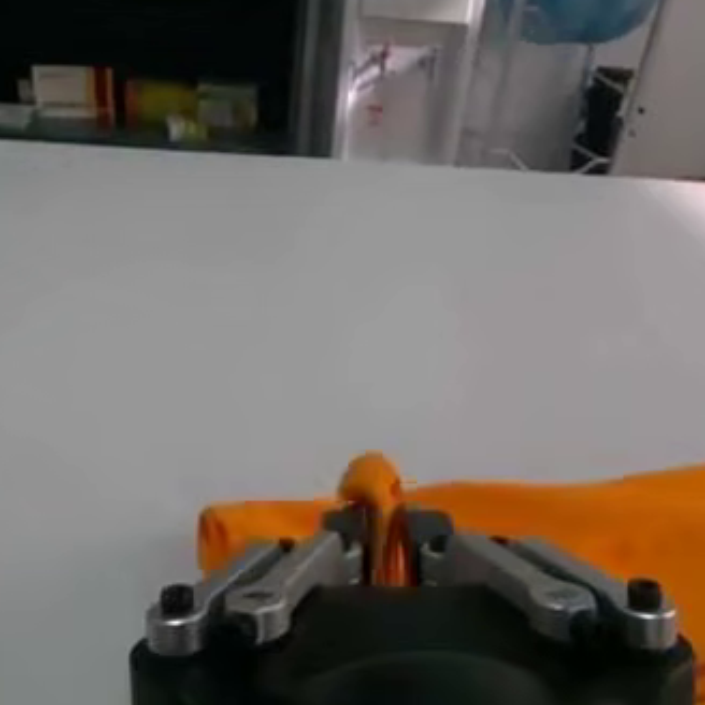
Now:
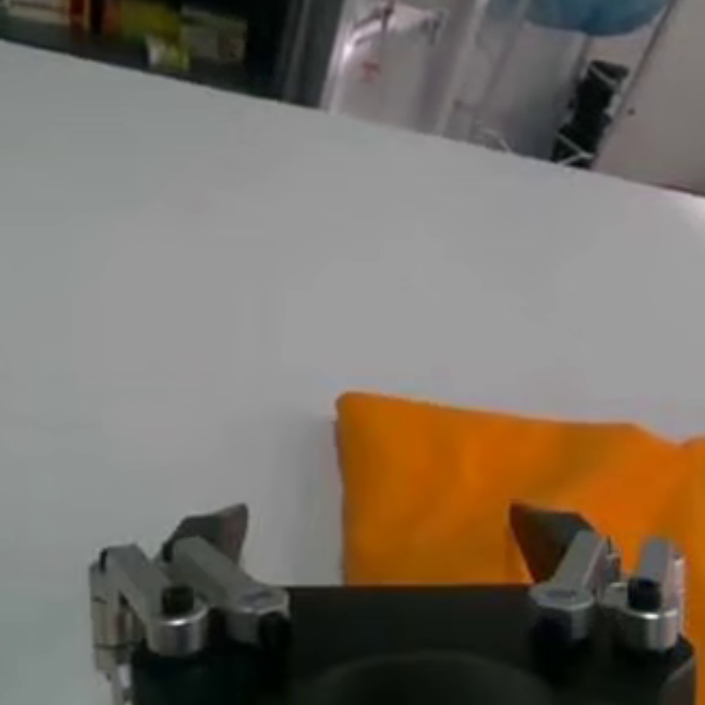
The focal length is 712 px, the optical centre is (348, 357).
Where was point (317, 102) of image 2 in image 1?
[328, 152]
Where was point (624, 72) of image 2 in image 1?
[629, 74]
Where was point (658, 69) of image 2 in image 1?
[660, 66]
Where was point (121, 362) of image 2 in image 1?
[110, 394]
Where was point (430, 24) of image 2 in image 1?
[427, 60]
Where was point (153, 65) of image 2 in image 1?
[173, 141]
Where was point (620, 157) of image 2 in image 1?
[636, 158]
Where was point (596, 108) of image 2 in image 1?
[608, 113]
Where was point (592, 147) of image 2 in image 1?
[608, 151]
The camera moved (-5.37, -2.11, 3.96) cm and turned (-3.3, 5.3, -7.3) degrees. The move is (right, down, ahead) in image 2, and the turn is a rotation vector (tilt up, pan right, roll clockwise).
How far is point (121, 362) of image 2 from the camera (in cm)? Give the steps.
Match in image 1: (110, 394)
Lens distortion: small
Without the rotation = (110, 394) rotated by (3.3, -5.3, 7.3) degrees = (34, 318)
Parallax in x = 34 - 121 = -87 px
Pixels from centre = 34 - 348 = -314 px
Depth = (focal length * move right - pixels from centre * move ahead) / parallax = (712 * (-5.37) - (-314) * 3.96) / (-87) = (-3823.44 - (-1243.44)) / (-87) = -2580 / (-87) = 29.7 cm
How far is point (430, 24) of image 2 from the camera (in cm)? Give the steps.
Match in image 1: (427, 60)
Lens distortion: small
Without the rotation = (427, 60) rotated by (3.3, -5.3, 7.3) degrees = (402, 22)
Parallax in x = 402 - 430 = -28 px
Pixels from centre = 402 - 348 = 54 px
Depth = (focal length * move right - pixels from centre * move ahead) / parallax = (712 * (-5.37) - 54 * 3.96) / (-28) = (-3823.44 - 213.84) / (-28) = -4037.28 / (-28) = 144.2 cm
